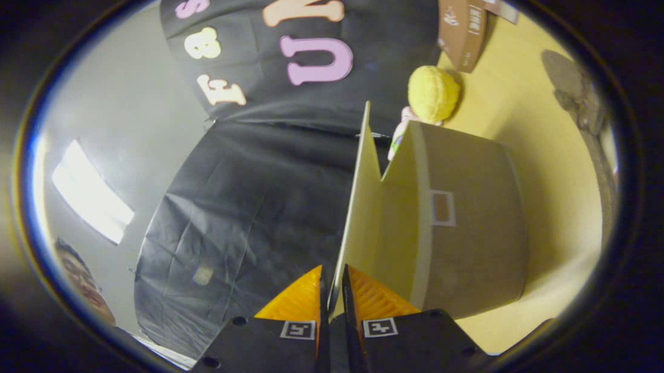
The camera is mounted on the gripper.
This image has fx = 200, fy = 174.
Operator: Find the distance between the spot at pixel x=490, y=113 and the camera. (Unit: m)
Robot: 0.249
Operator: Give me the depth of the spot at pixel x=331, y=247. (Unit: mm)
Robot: 732
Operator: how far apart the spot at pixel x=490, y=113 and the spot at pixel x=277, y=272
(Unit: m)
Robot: 0.851
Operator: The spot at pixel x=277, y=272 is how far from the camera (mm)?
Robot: 684
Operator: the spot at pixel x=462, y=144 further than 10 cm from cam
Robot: Yes
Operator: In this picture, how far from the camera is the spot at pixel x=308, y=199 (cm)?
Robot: 83.9
